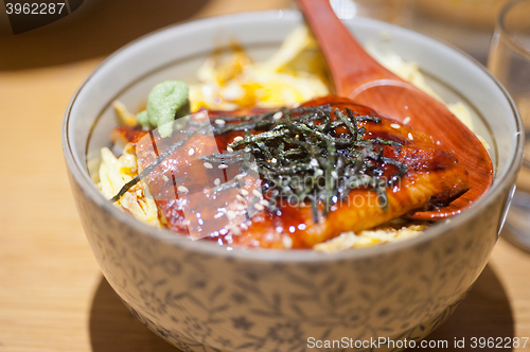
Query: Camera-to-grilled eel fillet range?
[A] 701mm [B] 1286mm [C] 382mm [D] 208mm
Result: [D]
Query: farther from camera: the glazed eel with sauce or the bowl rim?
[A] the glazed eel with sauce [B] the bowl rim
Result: [A]
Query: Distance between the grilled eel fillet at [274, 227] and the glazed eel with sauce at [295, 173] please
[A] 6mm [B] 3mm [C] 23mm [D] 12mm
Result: [C]
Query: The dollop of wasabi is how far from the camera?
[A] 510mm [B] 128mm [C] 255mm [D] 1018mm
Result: [C]
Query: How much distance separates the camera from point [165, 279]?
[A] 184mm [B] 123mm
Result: [A]
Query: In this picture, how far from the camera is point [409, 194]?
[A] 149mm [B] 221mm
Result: [B]
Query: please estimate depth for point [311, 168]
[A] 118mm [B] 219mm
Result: [B]
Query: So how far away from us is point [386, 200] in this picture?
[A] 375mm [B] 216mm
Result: [B]
